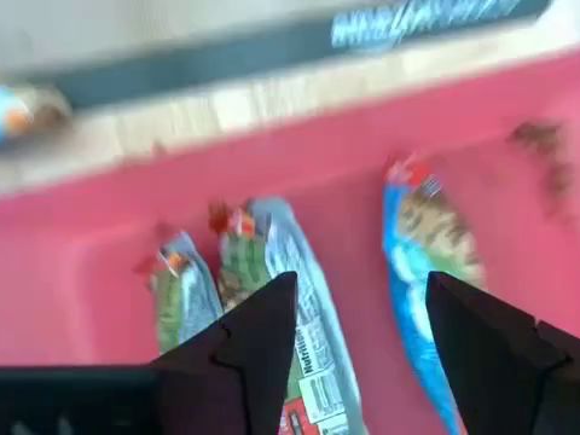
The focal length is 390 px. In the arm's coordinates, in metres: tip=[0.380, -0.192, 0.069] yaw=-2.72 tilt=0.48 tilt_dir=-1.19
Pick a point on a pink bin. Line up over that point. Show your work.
Pink bin: pixel (46, 301)
Where the gripper would land: (344, 279)
Gap right in the picture ≈ -0.135 m
Gap up in the picture ≈ -0.011 m
Picture right, in the arm's axes = (cos(yaw), sin(yaw)) = (cos(-2.72), sin(-2.72)) = (-0.912, -0.409)
Picture up, in the arm's axes = (-sin(yaw), cos(yaw)) = (0.409, -0.912)
Move = gap right × picture right + gap up × picture up = -0.135 × (-0.912, -0.409) + (-0.011) × (0.409, -0.912) = (0.119, 0.065) m
Goal = tip + move = (0.380, -0.192) + (0.119, 0.065) = (0.499, -0.127) m
Length of the move = √(0.119² + 0.065²) = 0.136 m
Lined up before moving (within 0.02 m)? 0.136 ≥ 0.02, so no
